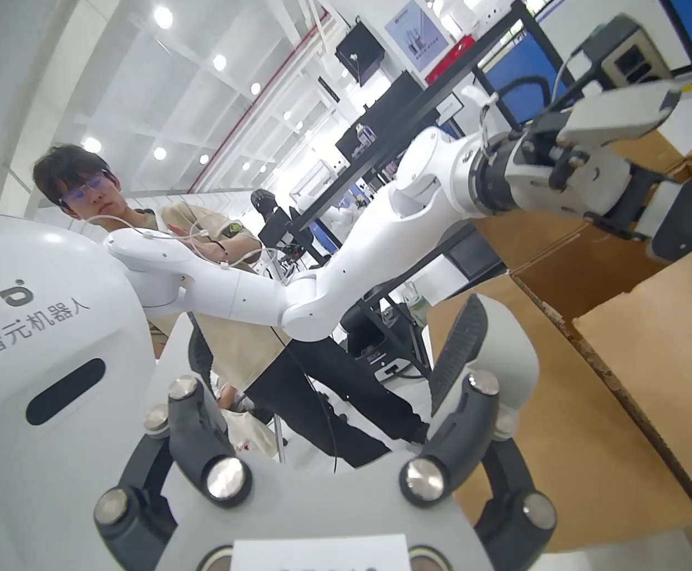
How far from the camera would you say pixel (606, 68) is? Report lengths in cm. Use a full sentence.

Pixel (606, 68) has a depth from the camera of 17 cm.

How far from the camera would you say pixel (133, 37) is? Report lengths in cm. Use a full sentence.

Pixel (133, 37) has a depth from the camera of 293 cm.

How far from the camera would you say pixel (283, 38) is? Report lengths in cm. Use a full sentence.

Pixel (283, 38) has a depth from the camera of 446 cm.

How far from the camera would you say pixel (555, 38) is? Report lengths in cm. Use a full sentence.

Pixel (555, 38) has a depth from the camera of 233 cm.

How far from the camera would you say pixel (141, 498) is? Report lengths in cm. Use a full sentence.

Pixel (141, 498) has a depth from the camera of 6 cm.

How far from the camera would you say pixel (198, 366) is? Report lengths in cm. Use a full sentence.

Pixel (198, 366) has a depth from the camera of 9 cm.

